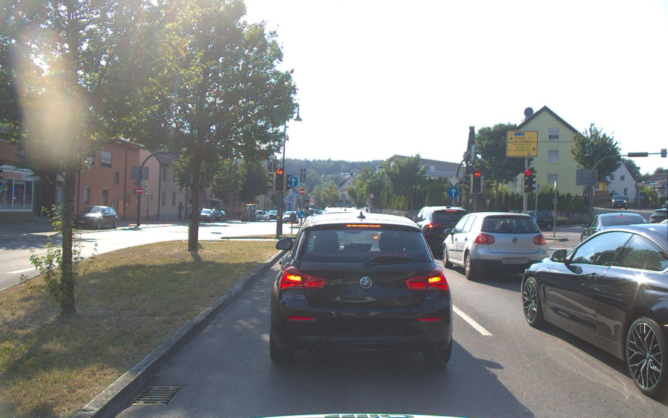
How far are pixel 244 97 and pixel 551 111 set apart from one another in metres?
61.5

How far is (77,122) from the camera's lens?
642cm

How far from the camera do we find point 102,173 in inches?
1873

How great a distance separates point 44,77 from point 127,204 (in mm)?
50320

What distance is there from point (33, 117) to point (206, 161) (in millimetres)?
9256

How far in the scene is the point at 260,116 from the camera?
54.2ft

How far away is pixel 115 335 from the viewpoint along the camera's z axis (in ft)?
19.7

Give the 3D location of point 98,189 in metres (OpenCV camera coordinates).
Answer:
(-20.07, -1.30, 46.85)

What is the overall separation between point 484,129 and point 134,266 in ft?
154

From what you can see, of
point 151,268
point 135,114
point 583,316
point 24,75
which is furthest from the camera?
point 151,268

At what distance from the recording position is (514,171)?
53.1m

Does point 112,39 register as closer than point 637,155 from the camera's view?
Yes

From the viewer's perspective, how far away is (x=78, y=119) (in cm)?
629

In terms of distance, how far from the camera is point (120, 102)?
6336mm

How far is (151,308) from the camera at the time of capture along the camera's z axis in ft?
24.9

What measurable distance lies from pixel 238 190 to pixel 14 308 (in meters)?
72.4

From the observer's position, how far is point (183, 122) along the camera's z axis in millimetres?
16352

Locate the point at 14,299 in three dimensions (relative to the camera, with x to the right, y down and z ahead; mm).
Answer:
(-4773, 1317, 8254)

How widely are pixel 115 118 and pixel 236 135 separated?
9.02 metres

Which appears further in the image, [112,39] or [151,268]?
[151,268]

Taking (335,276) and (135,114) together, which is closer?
(335,276)

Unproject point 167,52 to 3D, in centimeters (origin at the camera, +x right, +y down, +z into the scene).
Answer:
(-195, -166, 640)

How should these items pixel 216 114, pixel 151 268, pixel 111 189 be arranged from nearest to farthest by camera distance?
pixel 151 268, pixel 216 114, pixel 111 189
